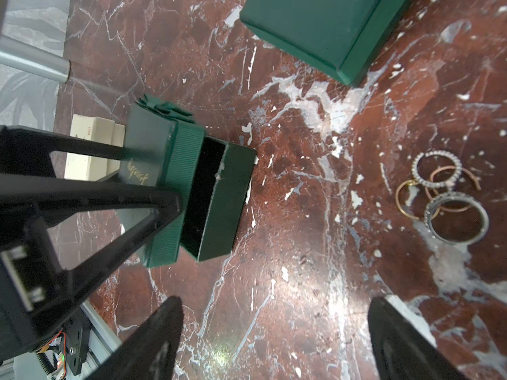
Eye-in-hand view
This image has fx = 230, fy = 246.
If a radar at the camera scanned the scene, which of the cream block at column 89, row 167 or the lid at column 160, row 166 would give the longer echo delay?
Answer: The cream block
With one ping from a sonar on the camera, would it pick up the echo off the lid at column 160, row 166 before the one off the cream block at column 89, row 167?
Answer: Yes
